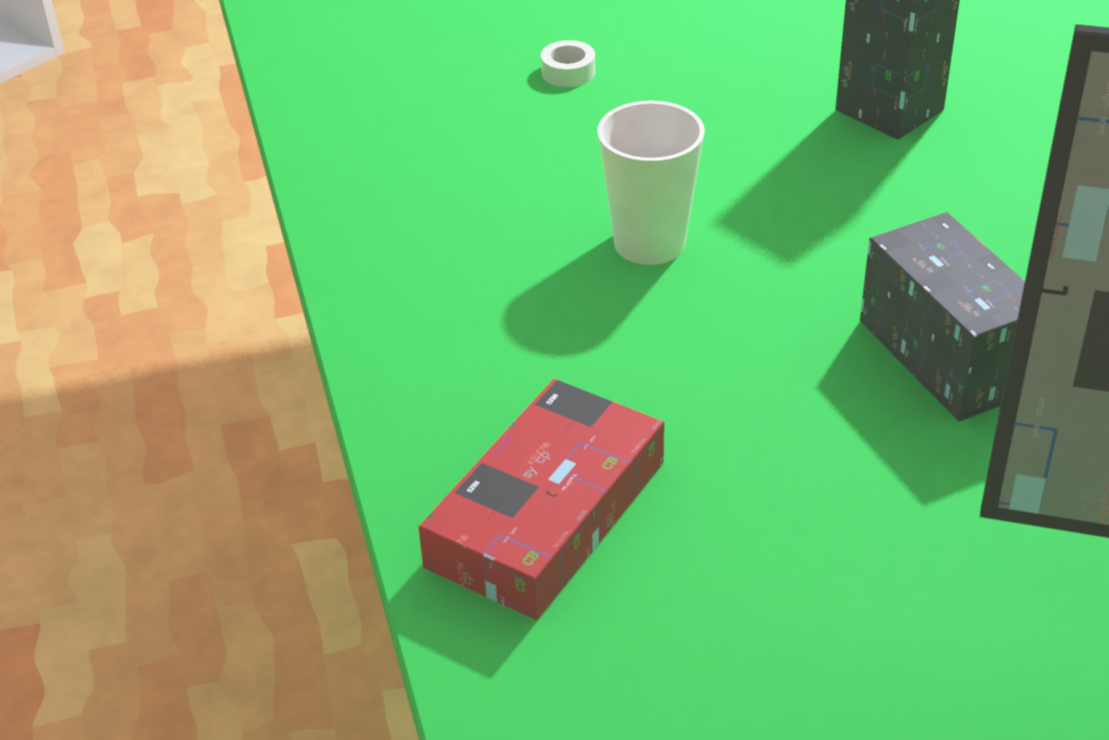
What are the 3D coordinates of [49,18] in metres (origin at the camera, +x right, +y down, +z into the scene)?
(-0.819, -0.570, 2.799)

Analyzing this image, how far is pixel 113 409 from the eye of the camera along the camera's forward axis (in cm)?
219.1

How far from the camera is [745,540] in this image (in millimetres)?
1125

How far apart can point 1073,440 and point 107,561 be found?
52.63 inches

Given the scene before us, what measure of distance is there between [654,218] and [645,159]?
0.06 meters

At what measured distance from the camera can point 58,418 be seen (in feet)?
7.16

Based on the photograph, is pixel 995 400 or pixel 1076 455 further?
pixel 995 400

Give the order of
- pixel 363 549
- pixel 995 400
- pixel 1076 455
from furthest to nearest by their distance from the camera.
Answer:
pixel 363 549 > pixel 995 400 > pixel 1076 455

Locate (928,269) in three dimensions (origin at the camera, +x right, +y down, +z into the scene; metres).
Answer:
(0.261, -0.071, 1.206)

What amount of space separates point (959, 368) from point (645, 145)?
0.32 metres

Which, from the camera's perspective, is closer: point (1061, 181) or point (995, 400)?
point (1061, 181)

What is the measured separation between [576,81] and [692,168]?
28.0 centimetres

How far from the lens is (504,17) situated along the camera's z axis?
163.5 centimetres

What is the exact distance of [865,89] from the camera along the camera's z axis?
146.3cm

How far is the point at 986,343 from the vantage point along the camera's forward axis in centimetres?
116.1

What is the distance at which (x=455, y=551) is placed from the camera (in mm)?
1082

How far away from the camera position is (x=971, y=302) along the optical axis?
3.860 feet
